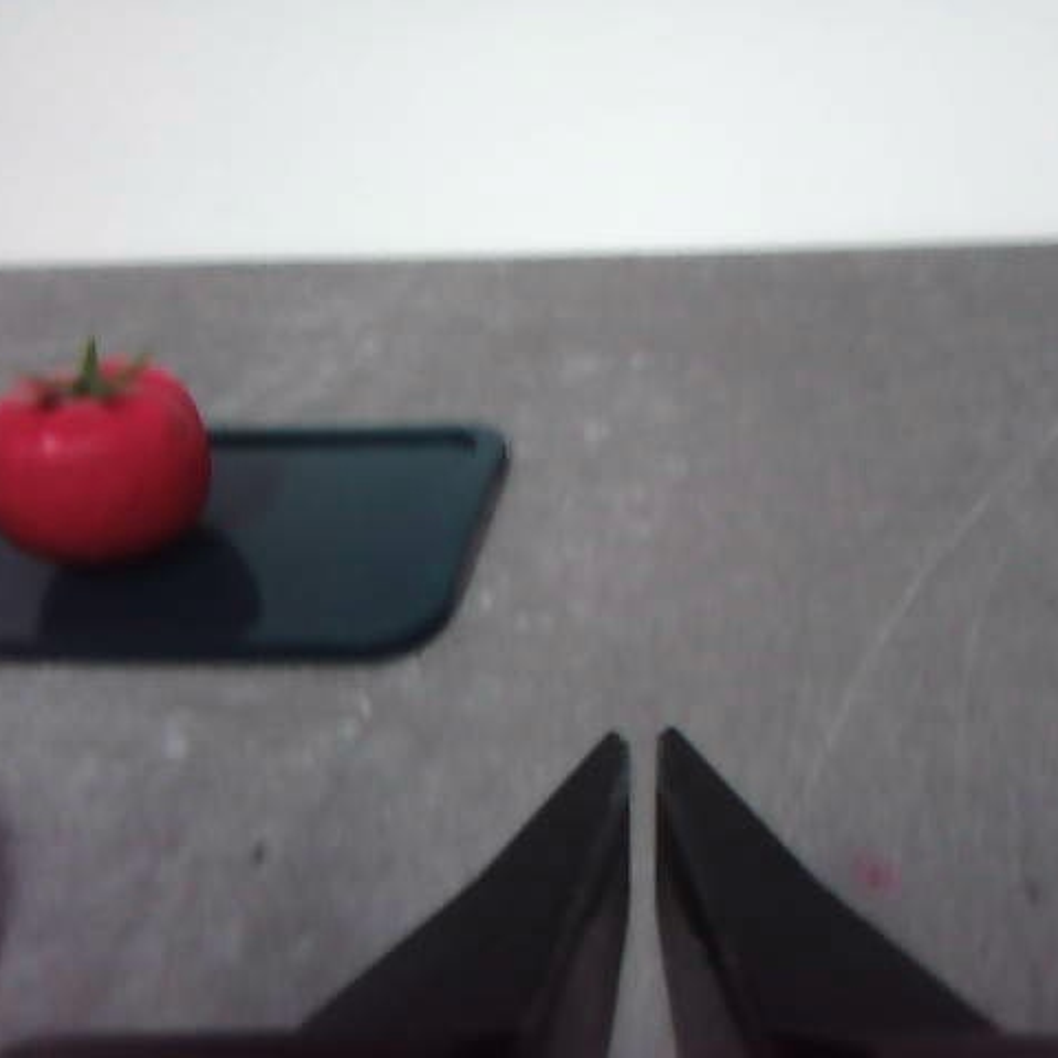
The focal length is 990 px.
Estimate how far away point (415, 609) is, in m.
0.340
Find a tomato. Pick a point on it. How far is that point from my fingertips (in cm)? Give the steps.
Where the fingertips would meet: at (644, 764), depth: about 12.3 cm
Tomato: at (93, 463), depth: about 34.0 cm
Ahead = object depth - fingertip depth = 34.0 - 12.3 = 21.7 cm
Right of the fingertips: about -18.6 cm
Down from the fingertips: about -5.1 cm
Distance = sqrt(ahead^2 + right^2 + down^2) = sqrt(21.7^2 + (-18.6)^2 + (-5.1)^2) = 29.0 cm
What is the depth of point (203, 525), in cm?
40.0
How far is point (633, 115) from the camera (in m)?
0.645
